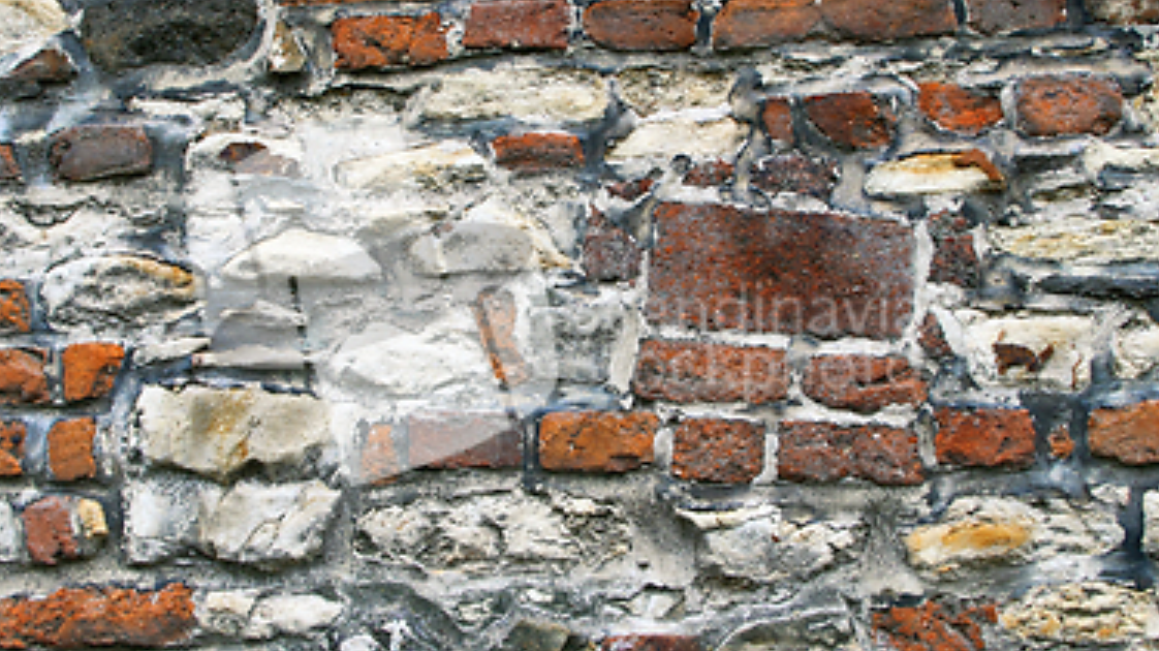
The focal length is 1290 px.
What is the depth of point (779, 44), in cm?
118.5
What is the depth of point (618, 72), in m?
1.193
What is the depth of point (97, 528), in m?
1.166
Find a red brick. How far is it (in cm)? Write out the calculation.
Position in the image: (782, 271)
Edge pixels: (652, 261), (912, 283)
Size in the image = √((912 − 652)² + (283 − 261)²) = 261 px
Real size ≈ 23.7 cm
Depth = focal length × real size / size in the image = 1290 × 23.7 / 261 = 117.1 cm
